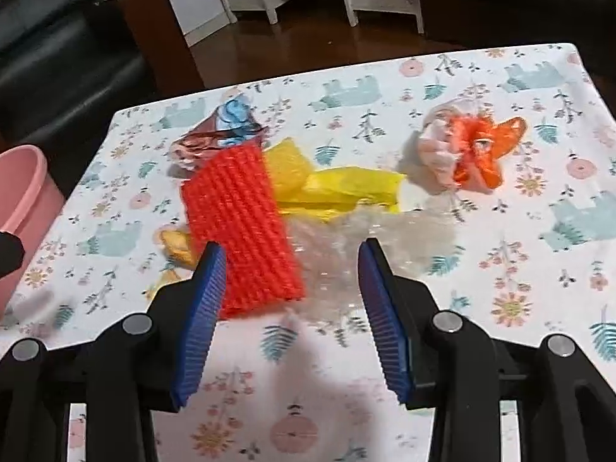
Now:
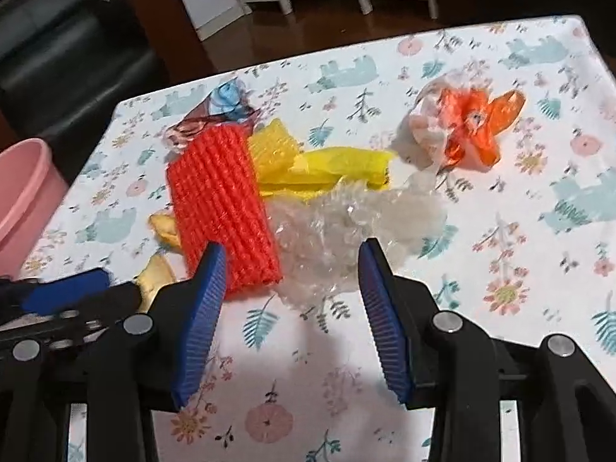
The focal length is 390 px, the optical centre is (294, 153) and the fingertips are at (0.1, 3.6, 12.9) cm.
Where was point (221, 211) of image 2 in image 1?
[242, 231]
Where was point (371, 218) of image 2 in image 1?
[392, 240]
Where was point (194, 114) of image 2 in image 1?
[200, 129]
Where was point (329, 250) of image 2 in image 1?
[349, 269]
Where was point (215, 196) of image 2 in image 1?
[236, 215]
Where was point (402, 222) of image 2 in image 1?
[417, 242]
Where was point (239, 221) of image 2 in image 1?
[260, 241]
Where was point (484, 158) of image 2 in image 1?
[488, 181]
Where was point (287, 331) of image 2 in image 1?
[306, 346]
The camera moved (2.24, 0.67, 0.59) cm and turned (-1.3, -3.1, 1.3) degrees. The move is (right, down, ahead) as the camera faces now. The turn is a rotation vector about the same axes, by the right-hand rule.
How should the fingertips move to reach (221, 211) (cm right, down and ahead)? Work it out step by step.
Match in image 1: (242, 231)
Lens distortion: small
Without the rotation = (242, 231) rotated by (1.3, 3.1, -1.3) degrees = (265, 222)
Shift in x = 265 - 221 = 44 px
Pixels from centre = 265 - 294 = -29 px
Depth = (focal length · move right - pixels from centre · move ahead) / shift = (390 · 2.24 - (-29) · 0.59) / 44 = (873.6 - (-17.11)) / 44 = 890.71 / 44 = 20.2 cm
Right of the camera ≈ -3.9 cm
Down from the camera ≈ 3.1 cm
Offset = (right, down, depth) - fingertips = (-3.9, 3.1, 20.2) - (0.1, 3.6, 12.9) = (-4.0, -0.5, 7.3) cm
Would closing now pinch that exact spot? no
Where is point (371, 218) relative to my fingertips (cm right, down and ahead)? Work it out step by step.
Match in image 1: (392, 240)
Lens distortion: small
Without the rotation = (392, 240) rotated by (1.3, 3.1, -1.3) degrees = (416, 230)
Shift in x = 416 - 371 = 45 px
Pixels from centre = 416 - 294 = 122 px
Depth = (focal length · move right - pixels from centre · move ahead) / shift = (390 · 2.24 - 122 · 0.59) / 45 = (873.6 - 71.98) / 45 = 801.62 / 45 = 17.8 cm
Right of the camera ≈ 3.6 cm
Down from the camera ≈ 3.1 cm
Offset = (right, down, depth) - fingertips = (3.6, 3.1, 17.8) - (0.1, 3.6, 12.9) = (3.5, -0.5, 4.9) cm
Would closing now pinch that exact spot? no
